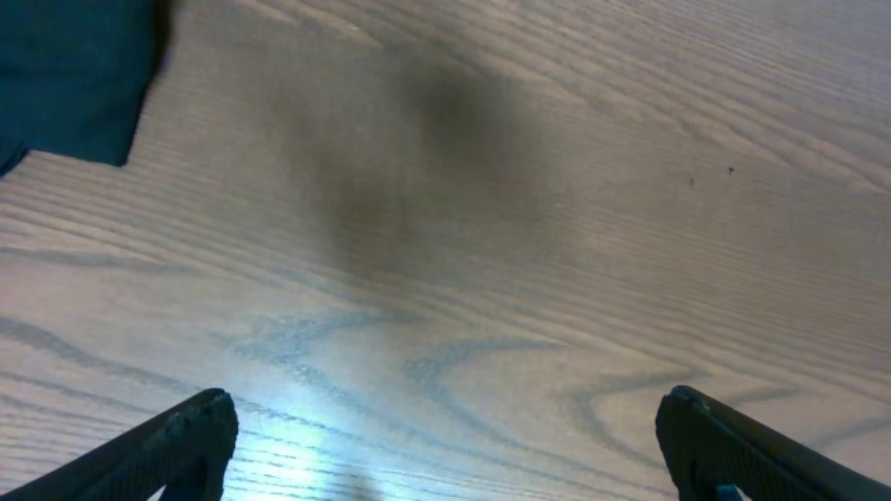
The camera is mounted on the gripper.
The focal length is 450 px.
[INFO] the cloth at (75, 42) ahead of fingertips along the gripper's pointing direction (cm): 21.0
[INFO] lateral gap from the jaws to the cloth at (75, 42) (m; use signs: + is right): -0.213
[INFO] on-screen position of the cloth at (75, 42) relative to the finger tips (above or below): above
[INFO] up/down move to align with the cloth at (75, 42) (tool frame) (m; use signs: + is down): -0.067
